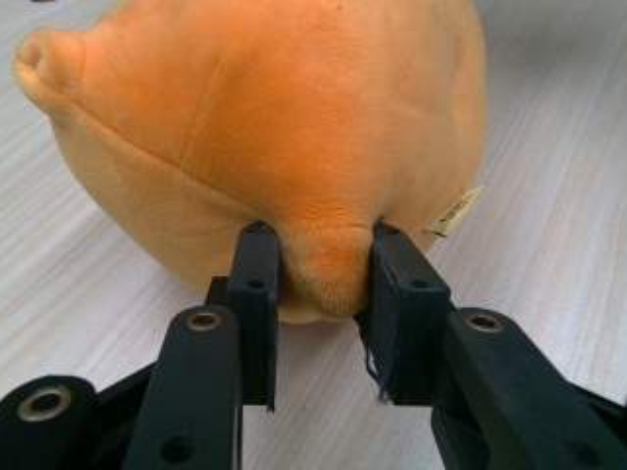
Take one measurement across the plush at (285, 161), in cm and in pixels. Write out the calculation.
Physical size: about 12.4 cm
Endpoints: (67, 161), (479, 161)
Apparent size = 479 - 67 = 412 px
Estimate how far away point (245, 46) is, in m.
0.110
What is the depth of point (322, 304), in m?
0.092
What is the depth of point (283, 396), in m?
0.143
